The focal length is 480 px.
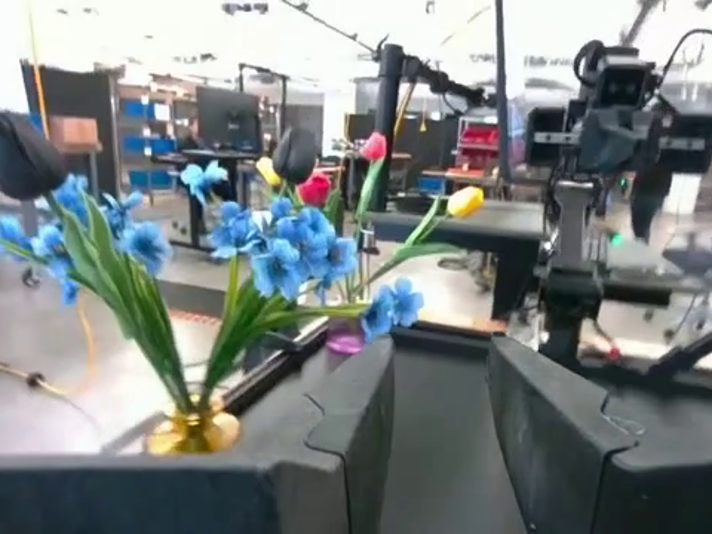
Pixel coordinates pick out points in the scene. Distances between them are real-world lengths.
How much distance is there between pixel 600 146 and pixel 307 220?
1.057ft

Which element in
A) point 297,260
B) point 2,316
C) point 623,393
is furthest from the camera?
point 2,316

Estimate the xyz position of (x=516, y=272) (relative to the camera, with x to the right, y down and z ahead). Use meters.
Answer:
(0.360, 0.012, 1.045)

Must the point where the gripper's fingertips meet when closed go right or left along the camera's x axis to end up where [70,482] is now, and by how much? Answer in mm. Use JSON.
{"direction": "left", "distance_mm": 41}

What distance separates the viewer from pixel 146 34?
16.177 ft

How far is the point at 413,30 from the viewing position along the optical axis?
16.050 ft

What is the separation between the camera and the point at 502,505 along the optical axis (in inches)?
16.60

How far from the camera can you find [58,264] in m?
0.32

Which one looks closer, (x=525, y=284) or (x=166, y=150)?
(x=525, y=284)

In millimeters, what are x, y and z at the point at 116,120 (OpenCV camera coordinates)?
(-2303, -1414, 4865)

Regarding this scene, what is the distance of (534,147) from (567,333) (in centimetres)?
30.9

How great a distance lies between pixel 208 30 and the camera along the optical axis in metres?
5.04

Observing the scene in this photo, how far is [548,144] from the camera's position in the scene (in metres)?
0.51

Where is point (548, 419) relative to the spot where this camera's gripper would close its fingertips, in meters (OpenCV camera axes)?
(0.009, 0.003, -0.038)

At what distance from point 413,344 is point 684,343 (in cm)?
40.2

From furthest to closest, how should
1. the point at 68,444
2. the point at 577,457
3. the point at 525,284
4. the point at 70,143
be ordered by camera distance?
1. the point at 70,143
2. the point at 68,444
3. the point at 525,284
4. the point at 577,457

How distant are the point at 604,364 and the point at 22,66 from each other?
16.286 feet

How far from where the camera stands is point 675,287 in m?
0.95

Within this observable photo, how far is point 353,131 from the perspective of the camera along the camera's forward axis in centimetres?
564.3

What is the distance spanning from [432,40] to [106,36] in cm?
316.9

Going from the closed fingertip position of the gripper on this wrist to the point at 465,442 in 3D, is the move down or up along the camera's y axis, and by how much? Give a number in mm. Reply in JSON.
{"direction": "down", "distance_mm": 172}

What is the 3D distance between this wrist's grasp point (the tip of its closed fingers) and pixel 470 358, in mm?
656

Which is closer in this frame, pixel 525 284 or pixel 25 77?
pixel 525 284

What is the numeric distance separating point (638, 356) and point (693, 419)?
13.7cm

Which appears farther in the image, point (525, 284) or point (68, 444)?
point (68, 444)

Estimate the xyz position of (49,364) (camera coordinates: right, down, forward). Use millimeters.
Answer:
(-1506, 481, 2499)

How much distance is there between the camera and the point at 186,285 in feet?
12.57
